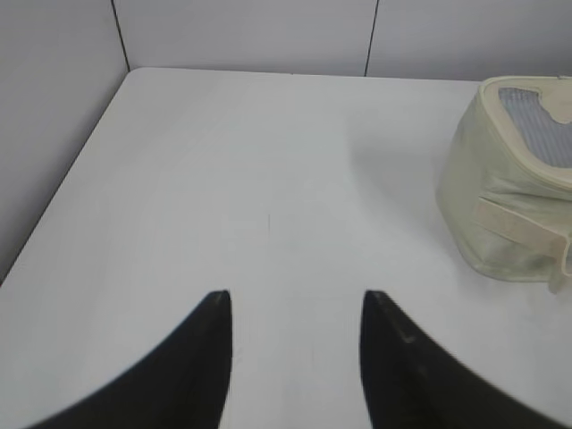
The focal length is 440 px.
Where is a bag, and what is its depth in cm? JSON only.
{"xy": [505, 187], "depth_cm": 37.1}
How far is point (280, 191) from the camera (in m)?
0.520
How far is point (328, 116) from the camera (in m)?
0.634
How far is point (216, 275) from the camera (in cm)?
43.3
